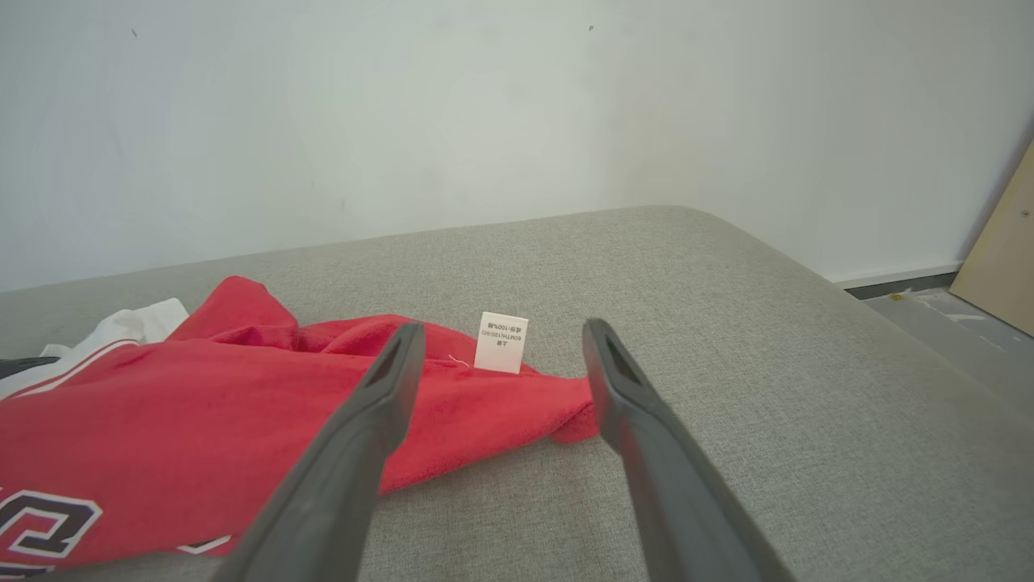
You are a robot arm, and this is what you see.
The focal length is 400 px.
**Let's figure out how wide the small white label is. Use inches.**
roughly 1.0 inches

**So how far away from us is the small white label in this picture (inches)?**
roughly 8.4 inches

